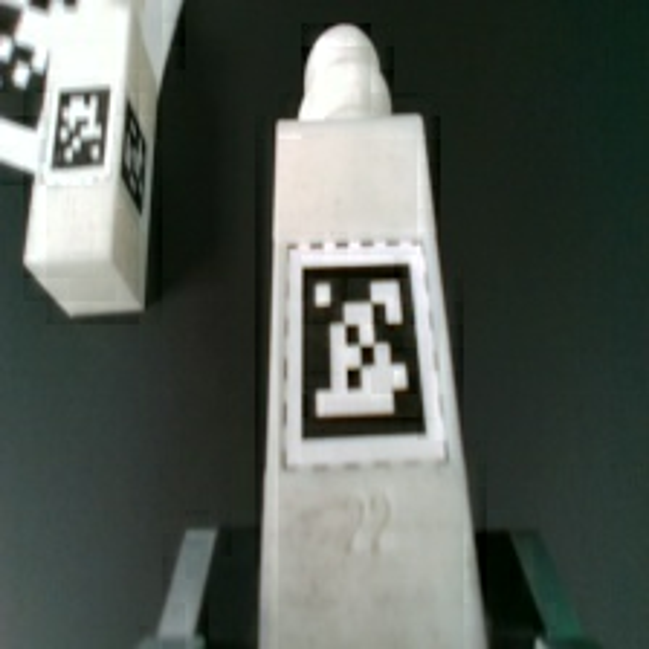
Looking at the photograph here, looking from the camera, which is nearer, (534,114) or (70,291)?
(70,291)

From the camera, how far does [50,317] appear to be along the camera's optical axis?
183mm

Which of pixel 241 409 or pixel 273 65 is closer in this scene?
pixel 241 409

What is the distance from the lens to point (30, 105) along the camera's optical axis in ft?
0.659

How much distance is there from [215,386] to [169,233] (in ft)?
0.142

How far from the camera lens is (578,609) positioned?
160 millimetres

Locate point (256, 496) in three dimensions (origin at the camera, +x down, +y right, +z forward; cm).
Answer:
(3.7, -2.7, 16.8)

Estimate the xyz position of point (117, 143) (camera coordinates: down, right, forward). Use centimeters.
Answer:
(-3.6, -7.6, 16.6)

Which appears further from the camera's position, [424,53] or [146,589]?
[424,53]

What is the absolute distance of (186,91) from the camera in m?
0.203

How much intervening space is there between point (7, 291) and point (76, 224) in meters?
0.052

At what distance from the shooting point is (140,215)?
0.183 metres

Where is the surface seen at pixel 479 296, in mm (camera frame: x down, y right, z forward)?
(-5, 60, 183)

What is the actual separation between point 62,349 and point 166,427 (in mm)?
46

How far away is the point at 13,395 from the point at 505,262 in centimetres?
19.5

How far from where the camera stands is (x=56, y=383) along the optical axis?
0.177 m

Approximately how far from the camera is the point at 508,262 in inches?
7.32

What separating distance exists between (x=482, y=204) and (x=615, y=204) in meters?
0.055

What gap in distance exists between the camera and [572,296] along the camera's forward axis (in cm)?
18.3

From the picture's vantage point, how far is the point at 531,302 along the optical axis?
182mm
